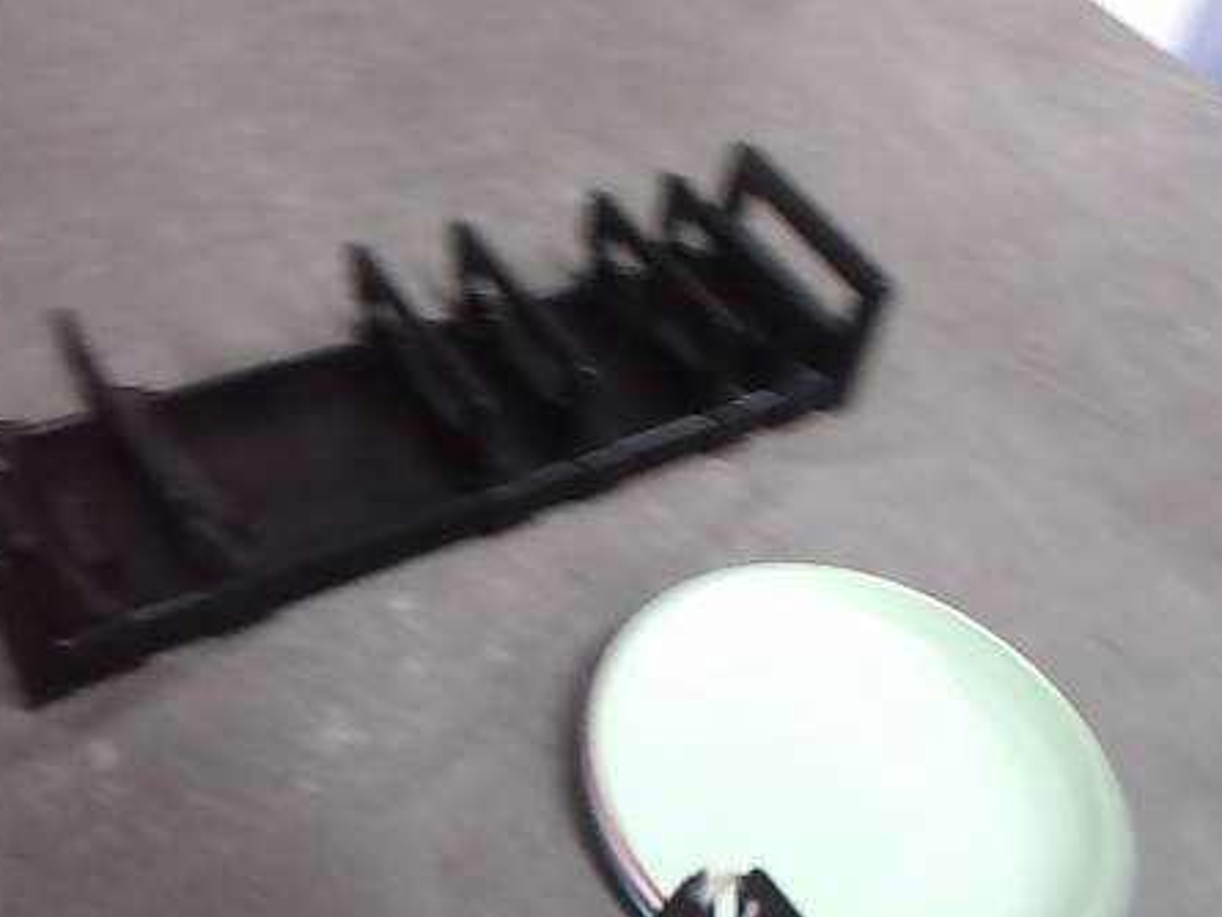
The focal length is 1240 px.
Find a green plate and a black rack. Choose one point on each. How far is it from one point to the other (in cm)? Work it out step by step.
Green plate: at (811, 723), depth ≈ 51.3 cm
Black rack: at (146, 523), depth ≈ 49.5 cm
Gap across the image ≈ 27.7 cm
Depth gap = 51.3 - 49.5 = 1.8 cm
Total distance = sqrt(gap across the image^2 + depth gap^2) = sqrt(27.7^2 + 1.8^2) = 27.8 cm
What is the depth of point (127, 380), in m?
0.55
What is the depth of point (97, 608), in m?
0.45
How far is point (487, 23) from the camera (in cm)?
79.6
